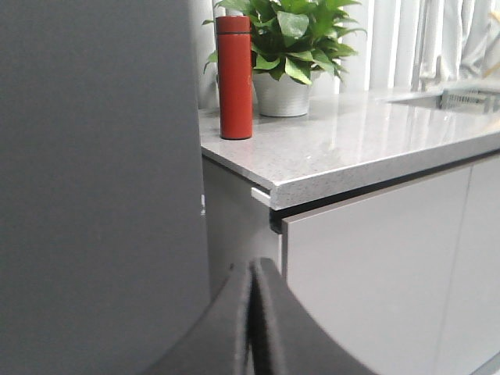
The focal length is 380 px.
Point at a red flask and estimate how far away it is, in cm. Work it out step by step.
Location: (234, 76)
Edges: (232, 16), (237, 139)
Size in the image = √((237 − 232)² + (139 − 16)²) = 123 px
Real size ≈ 25.5 cm
Depth = focal length × real size / size in the image = 380 × 25.5 / 123 = 78.8 cm
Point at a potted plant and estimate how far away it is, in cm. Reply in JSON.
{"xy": [285, 47], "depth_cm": 93.8}
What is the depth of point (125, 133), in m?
0.408
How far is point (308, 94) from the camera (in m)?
1.142
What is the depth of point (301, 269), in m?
0.681
